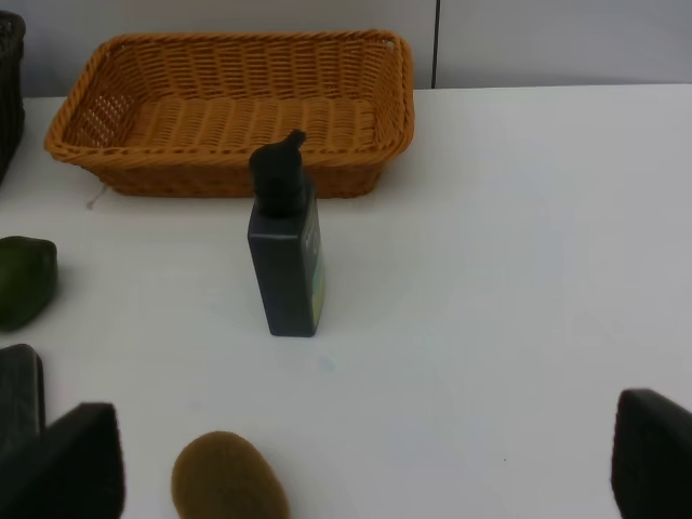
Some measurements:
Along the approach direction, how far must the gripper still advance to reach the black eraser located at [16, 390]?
260 mm
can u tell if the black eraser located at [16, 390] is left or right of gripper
Left
